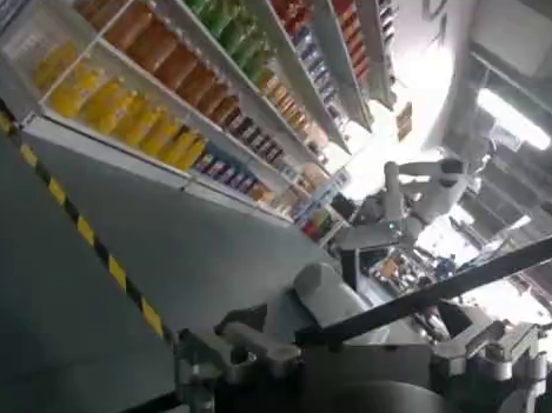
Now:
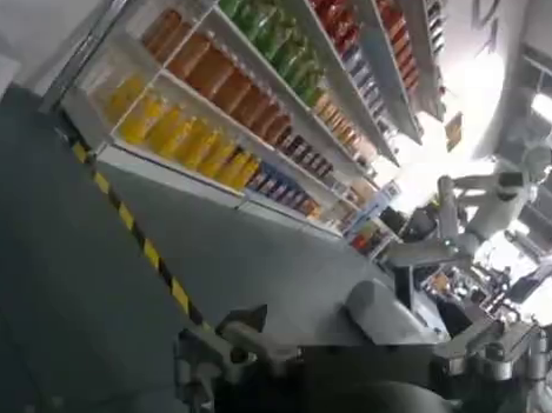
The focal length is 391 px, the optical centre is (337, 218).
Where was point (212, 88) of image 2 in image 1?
[155, 62]
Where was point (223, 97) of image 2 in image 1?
[166, 72]
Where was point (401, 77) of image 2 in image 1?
[352, 63]
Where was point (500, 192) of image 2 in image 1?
[443, 178]
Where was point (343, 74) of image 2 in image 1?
[293, 56]
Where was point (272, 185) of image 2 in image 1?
[220, 167]
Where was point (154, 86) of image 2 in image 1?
[90, 55]
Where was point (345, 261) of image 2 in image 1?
[295, 246]
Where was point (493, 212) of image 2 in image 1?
[436, 198]
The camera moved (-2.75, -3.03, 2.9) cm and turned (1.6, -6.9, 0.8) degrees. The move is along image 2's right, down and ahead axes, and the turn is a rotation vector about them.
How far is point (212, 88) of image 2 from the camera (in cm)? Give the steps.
In image 1: (155, 62)
Lens distortion: small
Corrected for the turn = (155, 62) rotated by (-1.6, 6.9, -0.8) degrees = (209, 83)
Shift in y = 83 - 88 = -5 px, too small to triangulate
Estimated depth ~ 151.8 cm
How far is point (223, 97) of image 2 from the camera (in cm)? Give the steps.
In image 1: (166, 72)
Lens distortion: small
Corrected for the turn = (166, 72) rotated by (-1.6, 6.9, -0.8) degrees = (219, 92)
Shift in y = 92 - 97 = -5 px, too small to triangulate
Estimated depth ~ 162.7 cm
